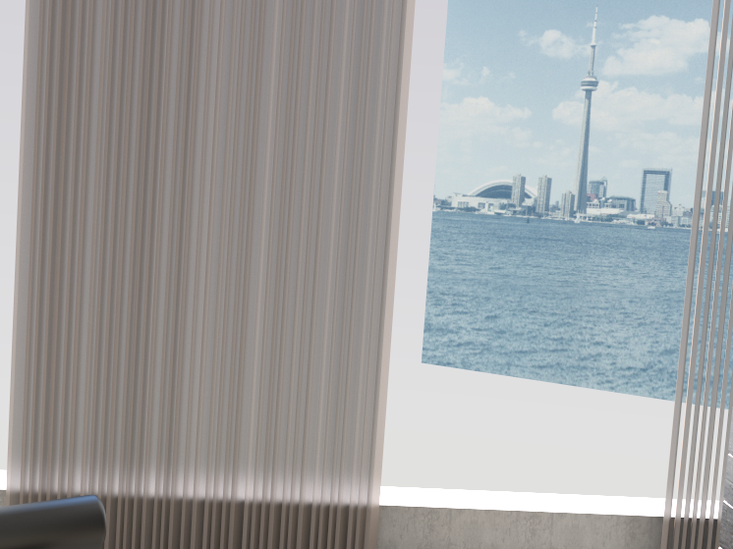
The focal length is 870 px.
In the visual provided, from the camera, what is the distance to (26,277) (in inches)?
102

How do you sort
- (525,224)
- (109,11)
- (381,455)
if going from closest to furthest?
1. (109,11)
2. (381,455)
3. (525,224)

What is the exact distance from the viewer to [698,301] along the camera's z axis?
8.91 ft

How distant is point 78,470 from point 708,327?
29791 mm

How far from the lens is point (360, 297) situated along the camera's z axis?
2665 mm

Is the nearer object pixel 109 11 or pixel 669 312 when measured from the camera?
pixel 109 11

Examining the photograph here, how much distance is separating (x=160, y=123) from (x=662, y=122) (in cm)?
2988

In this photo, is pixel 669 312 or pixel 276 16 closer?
pixel 276 16

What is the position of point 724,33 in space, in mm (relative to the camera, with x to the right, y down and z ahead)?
(1095, -736, 2649)

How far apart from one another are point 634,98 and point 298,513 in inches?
1184

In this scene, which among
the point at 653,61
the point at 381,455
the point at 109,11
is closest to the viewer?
the point at 109,11

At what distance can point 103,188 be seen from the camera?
8.40 feet

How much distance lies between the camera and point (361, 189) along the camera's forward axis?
8.57 feet

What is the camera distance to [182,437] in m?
2.66

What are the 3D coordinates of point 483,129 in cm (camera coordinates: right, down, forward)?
(443, -549, 3281)

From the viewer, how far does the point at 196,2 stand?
255 cm

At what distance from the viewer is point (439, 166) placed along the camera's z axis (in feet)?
110

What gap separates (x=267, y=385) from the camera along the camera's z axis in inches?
105

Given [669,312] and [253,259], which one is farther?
[669,312]

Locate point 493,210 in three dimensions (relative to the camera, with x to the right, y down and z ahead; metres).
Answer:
(4.80, -2.41, 32.78)

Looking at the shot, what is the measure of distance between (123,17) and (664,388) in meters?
30.3

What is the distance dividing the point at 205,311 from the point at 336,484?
0.67 meters

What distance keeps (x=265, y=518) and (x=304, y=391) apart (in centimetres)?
41
